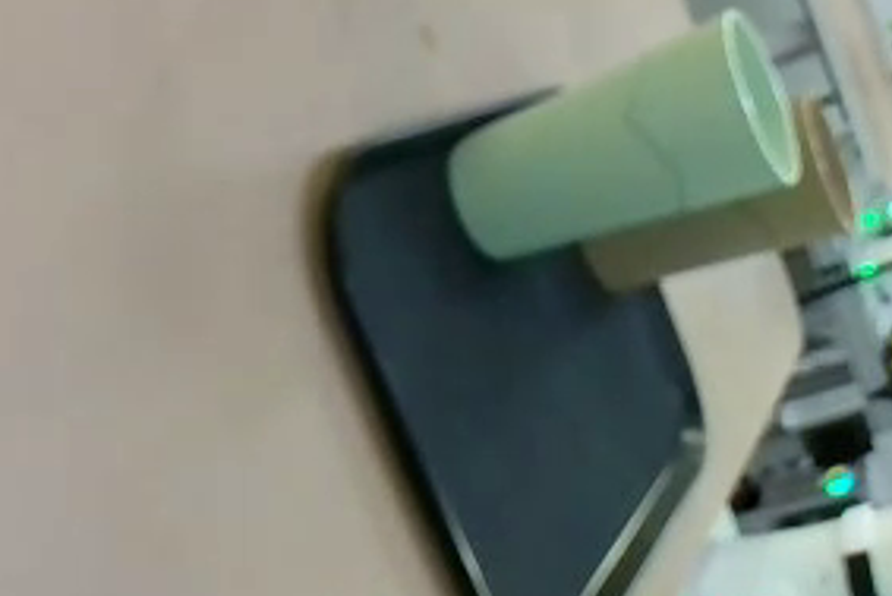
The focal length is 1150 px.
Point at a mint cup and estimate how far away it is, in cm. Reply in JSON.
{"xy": [685, 134], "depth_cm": 51.3}
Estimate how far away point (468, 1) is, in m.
0.670
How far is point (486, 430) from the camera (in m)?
0.531
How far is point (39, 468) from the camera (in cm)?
30.3
